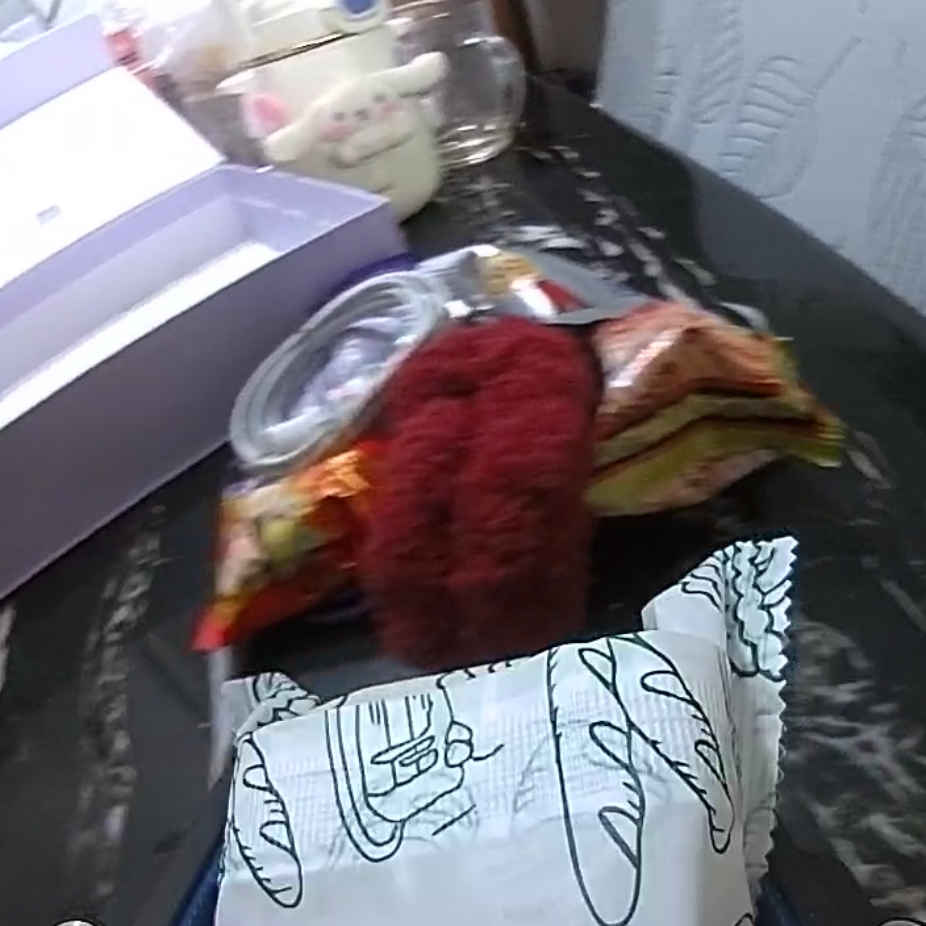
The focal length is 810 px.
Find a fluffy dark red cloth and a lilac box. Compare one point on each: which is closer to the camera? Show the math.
Fluffy dark red cloth: at (479, 533), depth ≈ 15.4 cm
Lilac box: at (41, 313), depth ≈ 41.9 cm
Comparison: 15.4 < 41.9
Closer: fluffy dark red cloth
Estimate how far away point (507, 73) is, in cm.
42.4
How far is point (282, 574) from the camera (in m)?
0.211
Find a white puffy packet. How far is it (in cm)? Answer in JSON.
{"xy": [487, 883], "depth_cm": 7.1}
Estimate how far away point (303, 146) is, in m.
0.361
